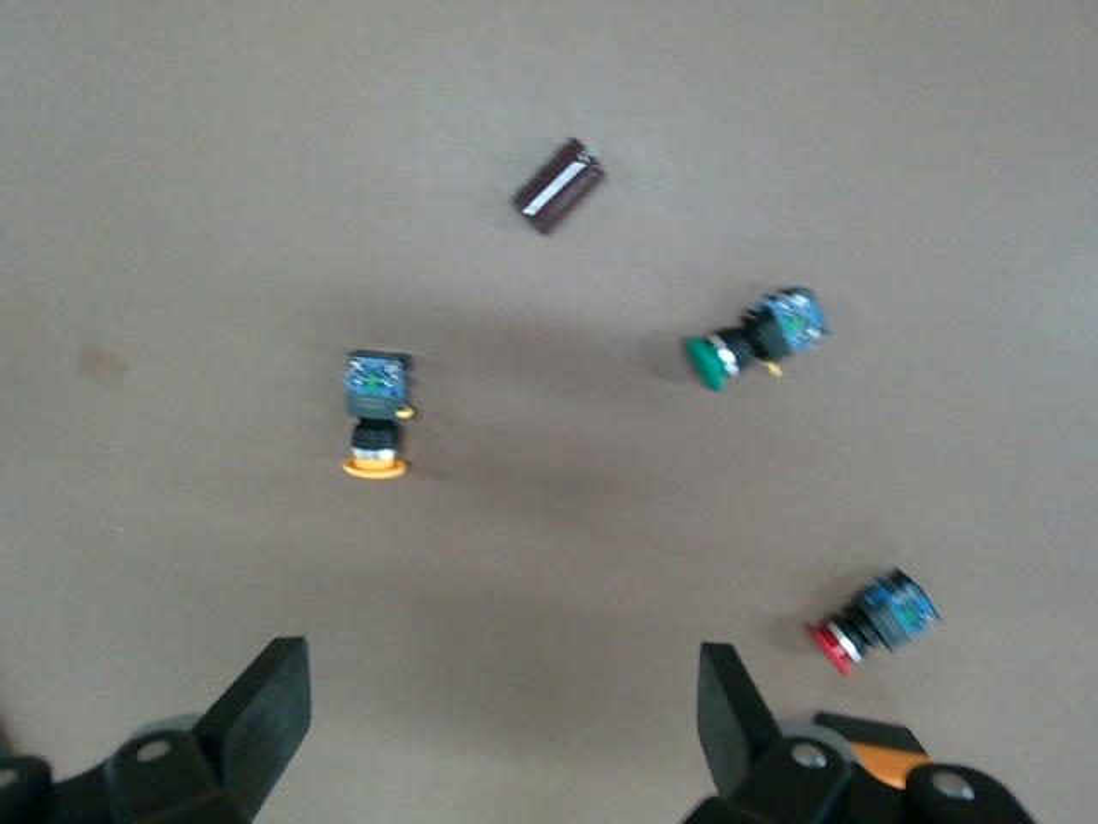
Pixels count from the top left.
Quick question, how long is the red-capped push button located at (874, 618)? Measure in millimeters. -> 79
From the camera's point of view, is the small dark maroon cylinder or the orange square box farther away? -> orange square box
